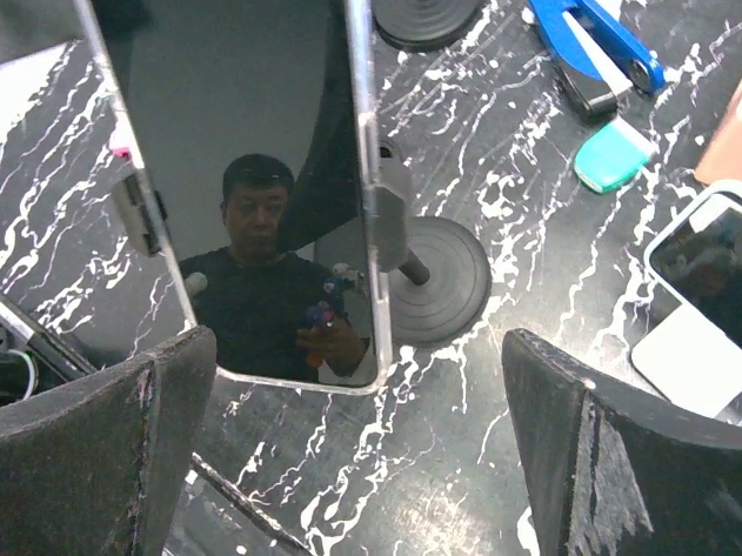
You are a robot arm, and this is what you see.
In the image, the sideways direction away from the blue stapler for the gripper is left.
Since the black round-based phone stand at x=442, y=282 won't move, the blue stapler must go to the left in the image to meet it.
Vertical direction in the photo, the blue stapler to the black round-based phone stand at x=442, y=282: down.
